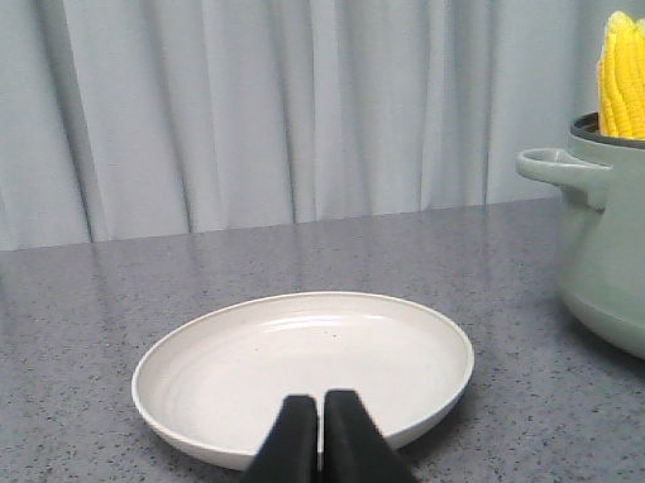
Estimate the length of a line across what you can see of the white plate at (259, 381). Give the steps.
Physical span ≈ 18.8 cm
Endpoints: (134, 399), (472, 352)
Span in the image = √((472 − 134)² + (399 − 352)²) = 341 px
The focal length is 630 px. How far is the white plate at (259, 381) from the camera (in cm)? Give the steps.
Depth = focal length × physical span / span in the image = 630 × 18.8 / 341 = 34.7 cm
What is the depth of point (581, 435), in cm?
32.3
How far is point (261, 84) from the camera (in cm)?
73.0
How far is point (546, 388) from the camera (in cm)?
36.6
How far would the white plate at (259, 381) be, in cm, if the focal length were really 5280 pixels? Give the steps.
Depth = focal length × physical span / span in the image = 5280 × 18.8 / 341 = 291.1 cm
